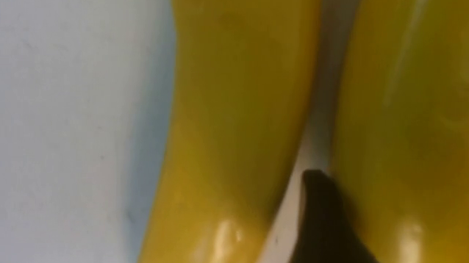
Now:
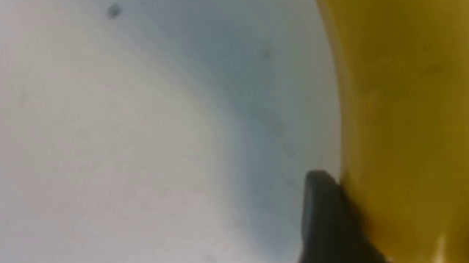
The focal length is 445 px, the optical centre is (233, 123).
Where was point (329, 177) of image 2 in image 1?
on the gripper
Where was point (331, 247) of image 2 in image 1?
on the gripper
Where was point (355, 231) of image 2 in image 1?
on the gripper
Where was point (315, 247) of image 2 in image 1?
on the gripper
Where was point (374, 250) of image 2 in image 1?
on the gripper
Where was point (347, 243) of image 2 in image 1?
on the gripper
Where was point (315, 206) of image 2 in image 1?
on the gripper
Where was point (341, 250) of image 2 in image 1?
on the gripper
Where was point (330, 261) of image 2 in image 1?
on the gripper
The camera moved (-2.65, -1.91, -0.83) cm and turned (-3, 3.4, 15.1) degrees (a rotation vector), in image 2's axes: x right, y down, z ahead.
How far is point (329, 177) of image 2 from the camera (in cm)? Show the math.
Match in image 1: it moves with the camera, so can't triangulate
Estimated depth ≈ 11.2 cm
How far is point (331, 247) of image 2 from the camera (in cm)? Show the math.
Match in image 1: it moves with the camera, so can't triangulate
Estimated depth ≈ 7.9 cm
